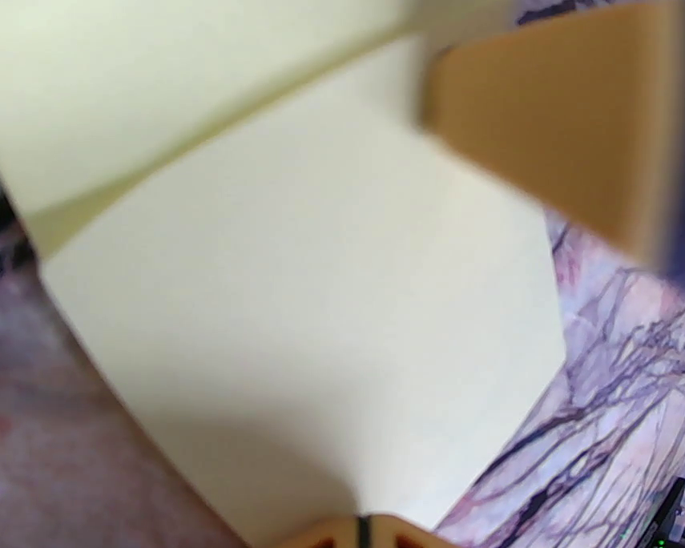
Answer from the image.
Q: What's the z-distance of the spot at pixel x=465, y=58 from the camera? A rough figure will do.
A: 7 cm.
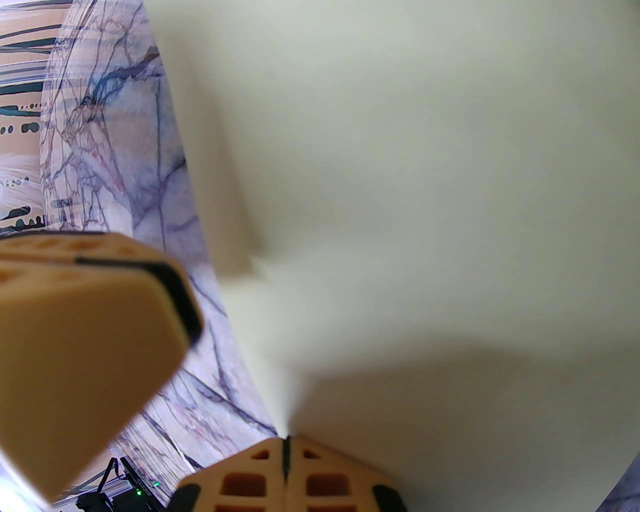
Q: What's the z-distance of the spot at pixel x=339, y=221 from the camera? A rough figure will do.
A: 7 cm.
